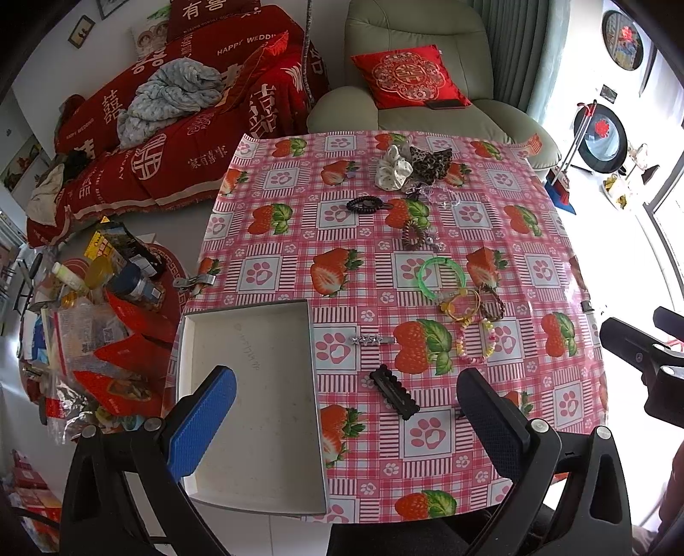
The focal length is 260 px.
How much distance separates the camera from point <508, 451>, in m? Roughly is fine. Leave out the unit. 0.06
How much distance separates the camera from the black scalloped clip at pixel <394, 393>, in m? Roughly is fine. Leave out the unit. 0.32
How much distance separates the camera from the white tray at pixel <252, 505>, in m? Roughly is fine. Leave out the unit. 0.26
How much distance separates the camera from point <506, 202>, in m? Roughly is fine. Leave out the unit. 0.46
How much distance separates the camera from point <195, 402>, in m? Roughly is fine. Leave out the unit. 0.08
